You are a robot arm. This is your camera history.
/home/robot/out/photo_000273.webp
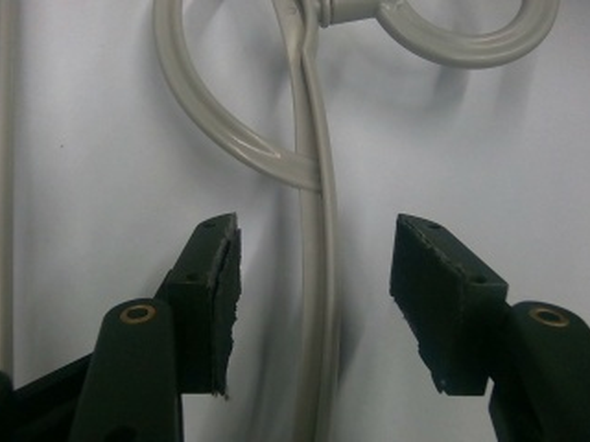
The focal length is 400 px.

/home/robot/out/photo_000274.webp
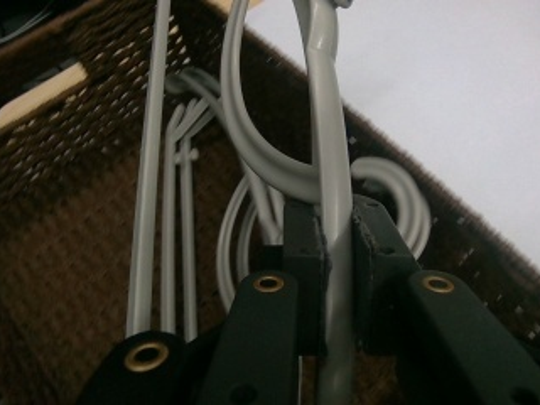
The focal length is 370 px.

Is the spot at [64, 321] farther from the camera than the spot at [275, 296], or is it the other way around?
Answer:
When the spot at [64, 321] and the spot at [275, 296] are compared by camera distance, the farther is the spot at [64, 321].
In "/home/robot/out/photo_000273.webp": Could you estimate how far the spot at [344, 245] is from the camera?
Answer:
Along the camera's viewing axis, the spot at [344, 245] is 13.3 cm out.
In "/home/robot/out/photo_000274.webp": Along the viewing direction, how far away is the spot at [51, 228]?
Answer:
Along the camera's viewing axis, the spot at [51, 228] is 33.0 cm out.
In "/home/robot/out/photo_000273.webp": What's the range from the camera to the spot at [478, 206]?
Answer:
The depth of the spot at [478, 206] is 14.5 cm.
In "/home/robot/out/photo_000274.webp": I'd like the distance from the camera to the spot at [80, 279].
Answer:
The spot at [80, 279] is at a depth of 30.9 cm.
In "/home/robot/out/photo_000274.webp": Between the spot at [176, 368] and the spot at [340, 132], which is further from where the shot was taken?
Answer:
Out of the spot at [340, 132] and the spot at [176, 368], the one further from the camera is the spot at [340, 132].
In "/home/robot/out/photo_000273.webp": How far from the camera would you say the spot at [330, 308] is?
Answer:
The z-distance from the camera to the spot at [330, 308] is 12.0 cm.
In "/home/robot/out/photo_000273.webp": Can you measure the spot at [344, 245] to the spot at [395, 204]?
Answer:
A straight line from the spot at [344, 245] to the spot at [395, 204] would be 2.5 cm long.
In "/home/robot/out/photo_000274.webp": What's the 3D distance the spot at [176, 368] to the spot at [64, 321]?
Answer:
The spot at [176, 368] and the spot at [64, 321] are 28.7 cm apart.
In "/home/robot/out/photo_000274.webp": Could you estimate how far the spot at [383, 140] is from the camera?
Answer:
Relative to the camera, the spot at [383, 140] sits at a depth of 19.8 cm.
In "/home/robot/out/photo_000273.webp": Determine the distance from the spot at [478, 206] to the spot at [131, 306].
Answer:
The vector from the spot at [478, 206] to the spot at [131, 306] has a length of 12.3 cm.
